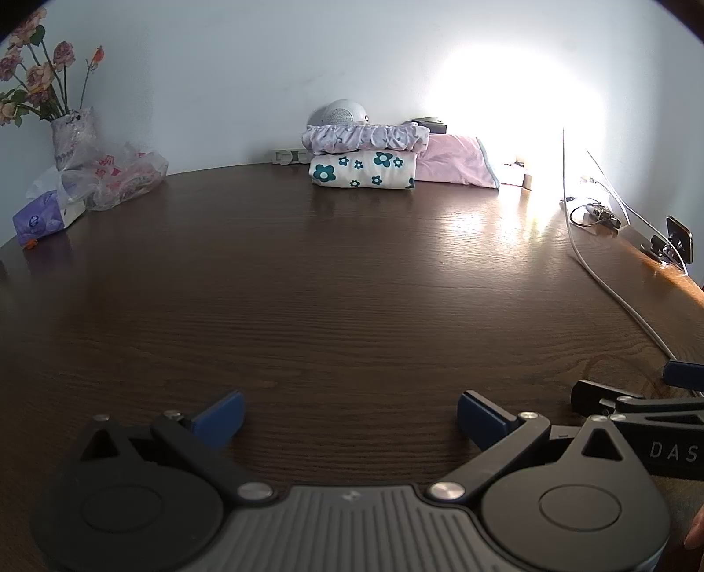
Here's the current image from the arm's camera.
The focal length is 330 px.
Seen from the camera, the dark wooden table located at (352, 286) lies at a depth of 262 mm.
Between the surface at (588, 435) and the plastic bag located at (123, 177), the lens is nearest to the surface at (588, 435).
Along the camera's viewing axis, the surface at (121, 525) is 42 mm out.
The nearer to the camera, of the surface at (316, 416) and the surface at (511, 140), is the surface at (316, 416).
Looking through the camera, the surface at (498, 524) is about 49 mm away.
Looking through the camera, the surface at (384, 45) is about 499 mm away.
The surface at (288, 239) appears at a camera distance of 332 mm.
